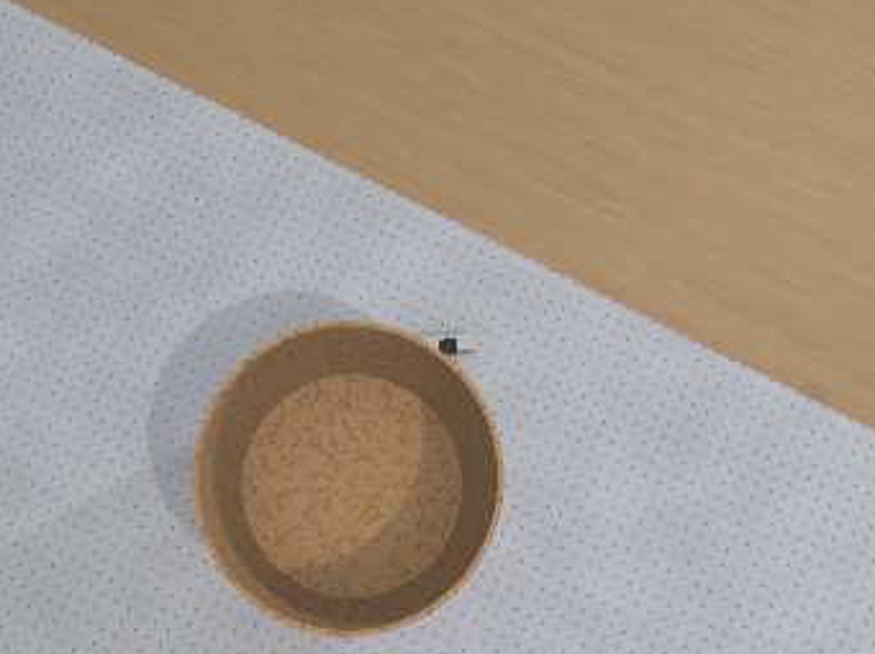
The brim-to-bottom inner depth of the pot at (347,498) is 15.3 centimetres.
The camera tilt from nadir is 10 deg.
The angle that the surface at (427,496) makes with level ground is 0 deg.
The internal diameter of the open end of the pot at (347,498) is 17.3 centimetres.
